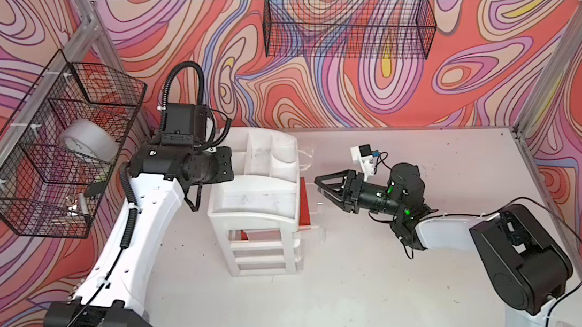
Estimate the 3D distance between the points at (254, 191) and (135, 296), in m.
0.413
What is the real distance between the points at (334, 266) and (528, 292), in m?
0.485
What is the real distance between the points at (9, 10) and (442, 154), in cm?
107.4
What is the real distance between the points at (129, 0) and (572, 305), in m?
1.263
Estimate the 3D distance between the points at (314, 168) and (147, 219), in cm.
51.4
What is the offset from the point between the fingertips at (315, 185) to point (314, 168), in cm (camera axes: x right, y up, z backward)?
-0.4, 3.8, -8.4
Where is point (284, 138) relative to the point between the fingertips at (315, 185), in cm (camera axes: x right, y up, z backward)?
-7.0, 10.6, -2.1
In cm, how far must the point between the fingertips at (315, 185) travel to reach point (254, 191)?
13.5
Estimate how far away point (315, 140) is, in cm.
125.4
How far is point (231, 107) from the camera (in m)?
1.199
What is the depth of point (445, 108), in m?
1.216
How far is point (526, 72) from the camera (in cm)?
112.1
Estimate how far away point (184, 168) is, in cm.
55.4
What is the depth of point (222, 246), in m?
0.819
